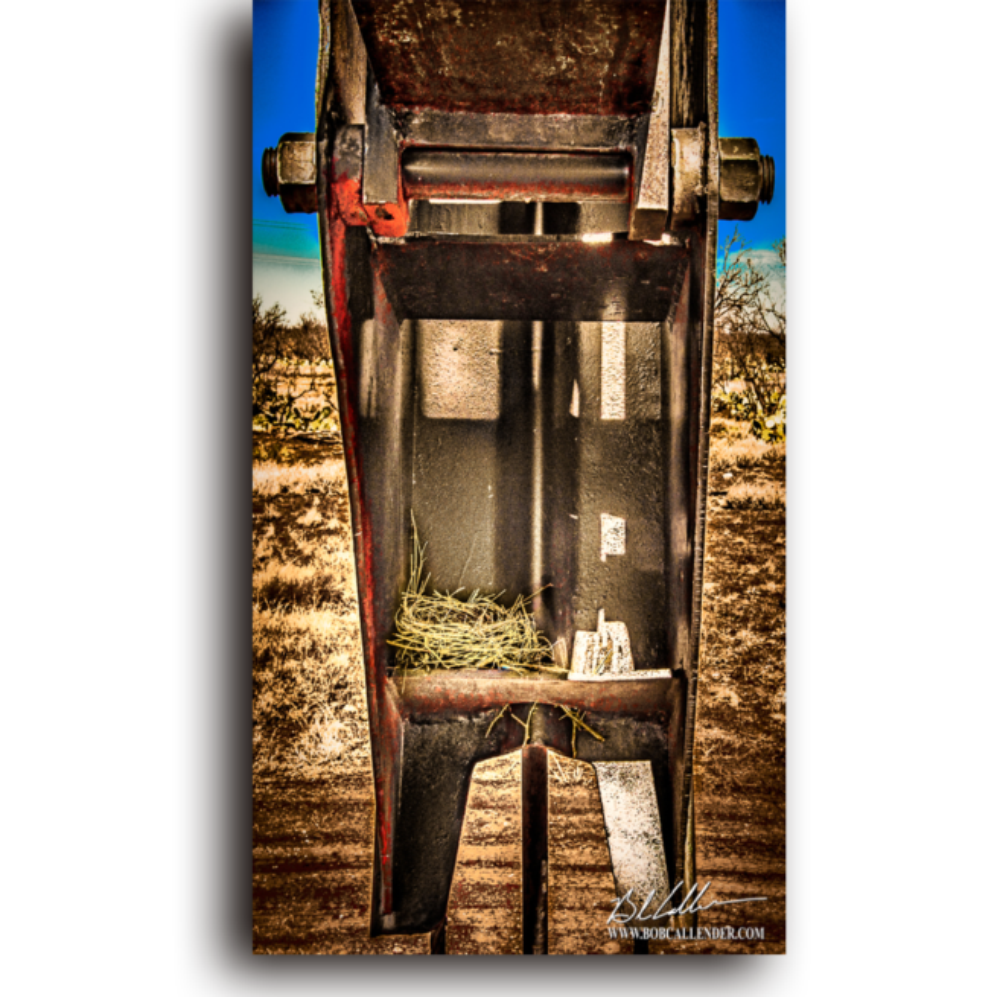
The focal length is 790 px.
(1) For this image, determine the depth of the vertical metal post at x=536, y=439. In centimetres, please. Return JSON.
Solution: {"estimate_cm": 89.8}
(2) Width of the cylindrical steel shaft please. In centimetres, please. Return JSON.
Solution: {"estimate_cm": 4.0}
(3) What's the z-distance of the cylindrical steel shaft from the camera (centimetres)? Return JSON.
Solution: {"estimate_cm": 70.1}
(4) Find the real distance, not the image one, between the cylindrical steel shaft at x=515, y=174 and the rust red painted metal at x=363, y=535. In centimetres, please. Return JSON.
Solution: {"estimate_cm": 34.8}
